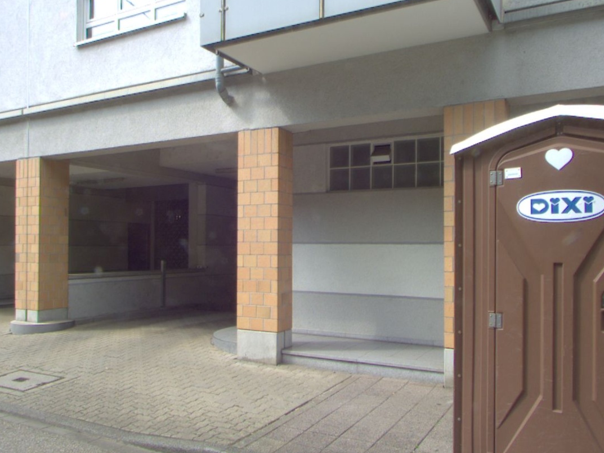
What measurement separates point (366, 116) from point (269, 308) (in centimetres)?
247

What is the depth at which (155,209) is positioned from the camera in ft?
53.0

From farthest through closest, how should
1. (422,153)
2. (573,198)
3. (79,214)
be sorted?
1. (79,214)
2. (422,153)
3. (573,198)

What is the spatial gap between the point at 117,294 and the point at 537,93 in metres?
7.93

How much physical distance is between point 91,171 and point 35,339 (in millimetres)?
5174

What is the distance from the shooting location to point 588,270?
3.02 metres

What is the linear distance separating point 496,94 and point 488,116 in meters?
0.22

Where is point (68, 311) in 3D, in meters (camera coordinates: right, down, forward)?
(-4.04, 1.41, 9.27)

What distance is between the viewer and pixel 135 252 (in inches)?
677

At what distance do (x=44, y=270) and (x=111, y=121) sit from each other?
8.88 feet

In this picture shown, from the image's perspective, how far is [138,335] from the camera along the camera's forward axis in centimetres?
830

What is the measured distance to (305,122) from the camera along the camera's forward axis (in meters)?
6.59

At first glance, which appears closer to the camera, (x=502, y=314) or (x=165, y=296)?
(x=502, y=314)

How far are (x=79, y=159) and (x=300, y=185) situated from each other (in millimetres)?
4235

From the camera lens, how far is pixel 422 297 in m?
7.24

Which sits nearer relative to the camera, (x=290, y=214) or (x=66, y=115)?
(x=290, y=214)

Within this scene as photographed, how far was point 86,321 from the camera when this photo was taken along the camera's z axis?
9.43m

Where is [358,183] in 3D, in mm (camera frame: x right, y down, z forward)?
(779, -570, 7768)

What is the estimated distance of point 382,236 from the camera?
295 inches

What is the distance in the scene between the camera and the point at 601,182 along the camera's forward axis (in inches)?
117

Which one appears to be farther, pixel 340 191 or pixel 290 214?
pixel 340 191

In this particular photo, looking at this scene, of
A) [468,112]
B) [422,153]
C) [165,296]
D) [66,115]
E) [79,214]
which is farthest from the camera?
[79,214]

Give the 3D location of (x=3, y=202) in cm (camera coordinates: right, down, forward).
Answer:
(-725, -56, 1300)
